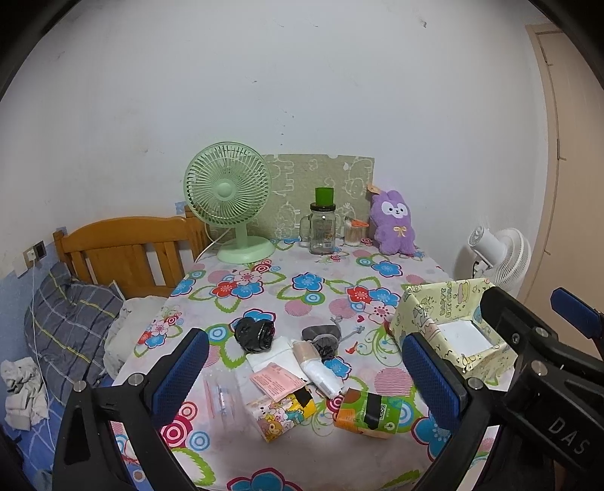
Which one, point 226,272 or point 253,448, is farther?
point 226,272

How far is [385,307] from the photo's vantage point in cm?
44.3

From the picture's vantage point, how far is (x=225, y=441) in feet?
0.666

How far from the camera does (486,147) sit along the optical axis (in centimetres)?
65.0

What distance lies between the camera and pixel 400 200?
702 millimetres

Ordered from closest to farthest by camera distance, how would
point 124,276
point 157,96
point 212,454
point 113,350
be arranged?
point 212,454 < point 113,350 < point 157,96 < point 124,276

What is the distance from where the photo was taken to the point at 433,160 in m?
0.688

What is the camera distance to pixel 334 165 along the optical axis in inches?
27.51

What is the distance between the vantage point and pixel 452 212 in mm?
775

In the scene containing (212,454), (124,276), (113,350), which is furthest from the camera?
(124,276)

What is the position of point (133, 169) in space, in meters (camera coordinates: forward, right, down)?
(0.633, -0.630, -0.349)

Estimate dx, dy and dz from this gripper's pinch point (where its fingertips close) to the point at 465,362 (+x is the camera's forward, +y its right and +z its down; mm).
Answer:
(57, 171, 69)

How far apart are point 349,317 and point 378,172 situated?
525mm

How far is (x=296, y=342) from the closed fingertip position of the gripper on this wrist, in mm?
193

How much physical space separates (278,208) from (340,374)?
582 millimetres

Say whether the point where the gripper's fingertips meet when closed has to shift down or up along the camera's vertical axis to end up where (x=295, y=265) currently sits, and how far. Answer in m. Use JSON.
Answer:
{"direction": "up", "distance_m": 0.031}

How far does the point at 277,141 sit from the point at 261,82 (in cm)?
21.7

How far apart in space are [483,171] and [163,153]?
4.038 feet

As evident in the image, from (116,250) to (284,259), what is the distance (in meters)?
0.729

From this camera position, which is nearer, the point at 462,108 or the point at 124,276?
the point at 462,108

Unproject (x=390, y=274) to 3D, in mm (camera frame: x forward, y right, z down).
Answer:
(564, 218, 24)

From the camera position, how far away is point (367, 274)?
565 millimetres

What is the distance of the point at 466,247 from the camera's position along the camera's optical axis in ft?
2.766

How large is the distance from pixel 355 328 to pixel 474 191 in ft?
2.671

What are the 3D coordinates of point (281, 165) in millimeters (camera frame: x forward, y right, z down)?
(690, -72, -315)

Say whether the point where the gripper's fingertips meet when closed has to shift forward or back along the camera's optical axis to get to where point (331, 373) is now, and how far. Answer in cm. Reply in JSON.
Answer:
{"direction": "forward", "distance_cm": 14.7}

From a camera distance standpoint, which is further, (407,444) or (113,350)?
(113,350)
